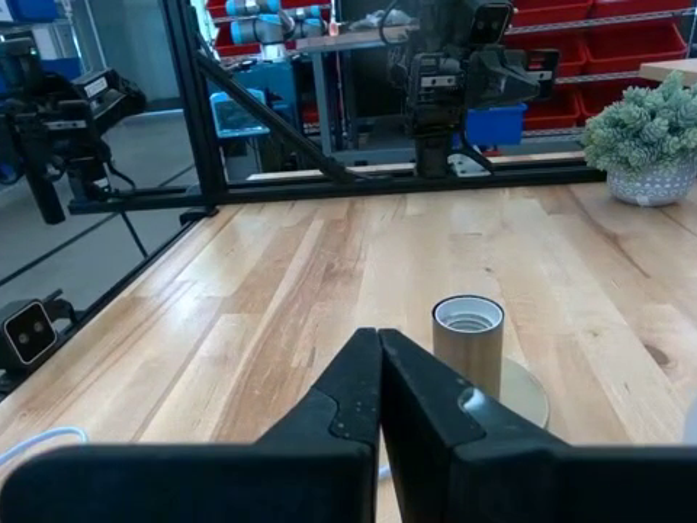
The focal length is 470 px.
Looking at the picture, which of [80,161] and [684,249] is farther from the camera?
[80,161]

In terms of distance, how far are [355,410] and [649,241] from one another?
0.495m

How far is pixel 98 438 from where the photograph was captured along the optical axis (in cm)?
30.3

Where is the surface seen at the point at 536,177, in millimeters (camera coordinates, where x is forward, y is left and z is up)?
(629, -249, 111)

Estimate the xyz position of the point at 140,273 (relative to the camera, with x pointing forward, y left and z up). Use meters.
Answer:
(0.518, 0.236, -0.014)

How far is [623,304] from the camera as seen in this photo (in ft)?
1.235

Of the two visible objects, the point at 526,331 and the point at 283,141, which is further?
the point at 283,141

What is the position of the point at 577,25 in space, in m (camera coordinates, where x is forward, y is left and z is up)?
(2.273, -1.098, 1.136)

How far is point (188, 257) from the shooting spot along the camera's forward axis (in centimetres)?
54.6

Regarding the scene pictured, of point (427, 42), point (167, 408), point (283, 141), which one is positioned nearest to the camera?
point (167, 408)

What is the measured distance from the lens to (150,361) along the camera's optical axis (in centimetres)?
37.2

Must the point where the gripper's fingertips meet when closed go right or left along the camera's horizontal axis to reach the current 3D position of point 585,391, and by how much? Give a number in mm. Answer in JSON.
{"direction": "right", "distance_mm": 144}

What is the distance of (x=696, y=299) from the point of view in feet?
1.217

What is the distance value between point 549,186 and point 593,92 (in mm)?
2100

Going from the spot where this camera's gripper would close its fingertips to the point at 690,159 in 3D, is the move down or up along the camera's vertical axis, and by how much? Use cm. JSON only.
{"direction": "up", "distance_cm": 12.0}

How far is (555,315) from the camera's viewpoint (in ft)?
1.221

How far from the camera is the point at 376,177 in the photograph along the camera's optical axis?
67.6cm

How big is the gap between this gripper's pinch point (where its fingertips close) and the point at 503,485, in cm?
6.5

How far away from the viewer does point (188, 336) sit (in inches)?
15.62

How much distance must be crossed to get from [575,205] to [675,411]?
0.331m

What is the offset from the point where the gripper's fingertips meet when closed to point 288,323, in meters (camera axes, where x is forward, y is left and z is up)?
(0.289, 0.058, -0.034)

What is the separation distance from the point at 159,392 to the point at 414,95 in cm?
41.8

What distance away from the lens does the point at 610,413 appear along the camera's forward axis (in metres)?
0.284

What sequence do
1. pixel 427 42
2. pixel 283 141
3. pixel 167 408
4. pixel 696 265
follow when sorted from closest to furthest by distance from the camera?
pixel 167 408 → pixel 696 265 → pixel 427 42 → pixel 283 141

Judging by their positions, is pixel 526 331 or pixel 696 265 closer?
pixel 526 331

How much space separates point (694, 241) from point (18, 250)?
3.034 m

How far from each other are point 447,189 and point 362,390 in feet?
1.992
